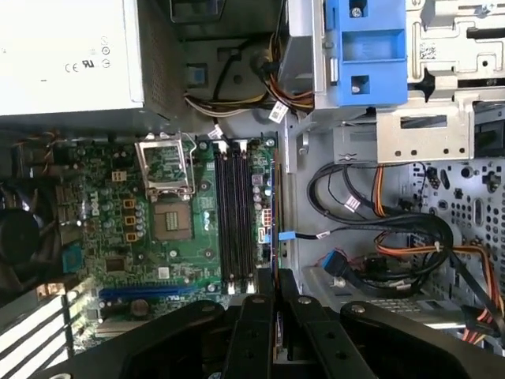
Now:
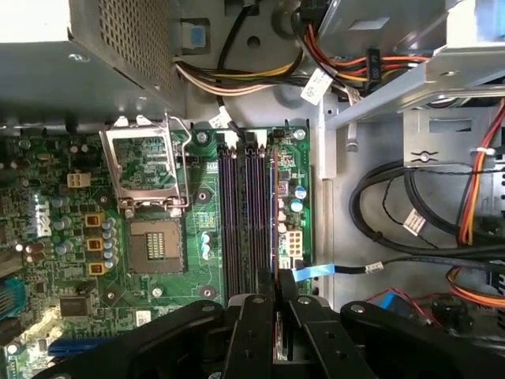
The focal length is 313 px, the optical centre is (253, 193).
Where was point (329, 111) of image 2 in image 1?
[291, 126]
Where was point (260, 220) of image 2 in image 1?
[244, 202]
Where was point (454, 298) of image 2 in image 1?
[378, 253]
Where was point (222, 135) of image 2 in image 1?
[217, 144]
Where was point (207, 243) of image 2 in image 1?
[207, 218]
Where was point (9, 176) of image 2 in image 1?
[71, 174]
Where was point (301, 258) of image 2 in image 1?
[271, 227]
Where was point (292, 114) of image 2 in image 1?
[265, 128]
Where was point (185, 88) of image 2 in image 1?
[190, 112]
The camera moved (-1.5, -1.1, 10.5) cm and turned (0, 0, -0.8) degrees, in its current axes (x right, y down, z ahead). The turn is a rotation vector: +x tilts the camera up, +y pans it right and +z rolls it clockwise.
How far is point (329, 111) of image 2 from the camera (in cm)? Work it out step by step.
Same point in image 1: (291, 126)
Lens distortion: small
Corrected for the turn = (291, 126) rotated by (0, 0, 0.8) degrees = (292, 127)
Shift in x = 292 − 329 = -37 px
Pixels from centre = 292 − 253 = 39 px
Depth = (focal length × move right − pixels from centre × move ahead) ÷ shift = (313 × (-1.5) − 39 × 10.5) ÷ (-37) = (-469.5 − 409.5) ÷ (-37) = -879 ÷ (-37) = 23.8 cm
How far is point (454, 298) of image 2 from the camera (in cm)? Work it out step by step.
Same point in image 1: (378, 253)
Lens distortion: small
Corrected for the turn = (378, 253) rotated by (0, 0, 0.8) degrees = (377, 255)
Shift in x = 377 − 454 = -77 px
Pixels from centre = 377 − 253 = 124 px
Depth = (focal length × move right − pixels from centre × move ahead) ÷ shift = (313 × (-1.5) − 124 × 10.5) ÷ (-77) = (-469.5 − 1302) ÷ (-77) = -1771.5 ÷ (-77) = 23.0 cm
